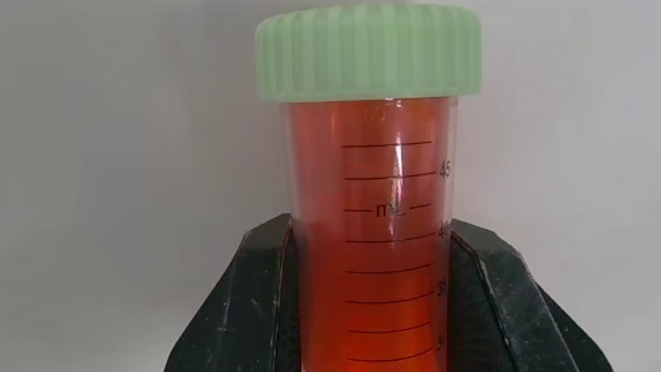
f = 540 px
(1) open gripper how much for the ribbed cap (mm)?
Solution: 13 mm.
(2) Please estimate the real-world length of the ribbed cap, taking its longest visible dimension.
A. 53 mm
B. 33 mm
Solution: B. 33 mm
(3) Please report the distance between the lens and the ribbed cap.
A. 139 mm
B. 71 mm
Solution: B. 71 mm
